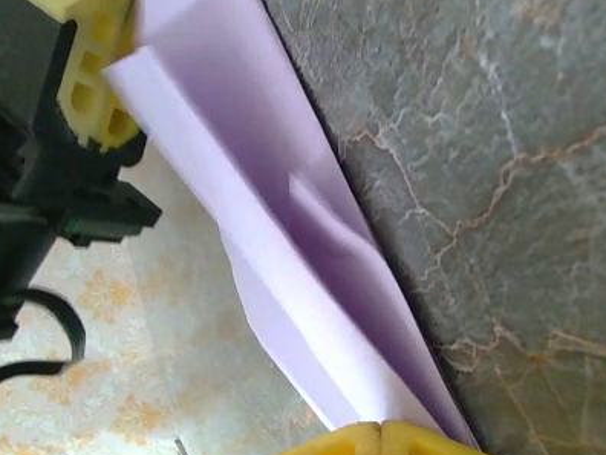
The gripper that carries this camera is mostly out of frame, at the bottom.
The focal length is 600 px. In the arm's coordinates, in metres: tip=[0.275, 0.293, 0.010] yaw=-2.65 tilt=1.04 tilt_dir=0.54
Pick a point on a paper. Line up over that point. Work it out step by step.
Paper: at (250, 186)
Going straight down, the gripper lands at: (426, 433)
Gap right in the picture: about -0.054 m
Gap up in the picture: about 0.023 m
Picture right, in the arm's axes = (cos(yaw), sin(yaw)) = (cos(-2.65), sin(-2.65)) = (-0.882, -0.472)
Picture up, in the arm's axes = (-sin(yaw), cos(yaw)) = (0.472, -0.882)
Move = gap right * picture right + gap up * picture up = -0.054 * (-0.882, -0.472) + 0.023 * (0.472, -0.882) = (0.058, 0.005) m
Target = tip + move = (0.275, 0.293) + (0.058, 0.005) = (0.333, 0.298) m
Length of the move = sqrt(0.058^2 + 0.005^2) = 0.058 m
Lined up before the move (within 0.02 m)? 0.058 >= 0.02, so no
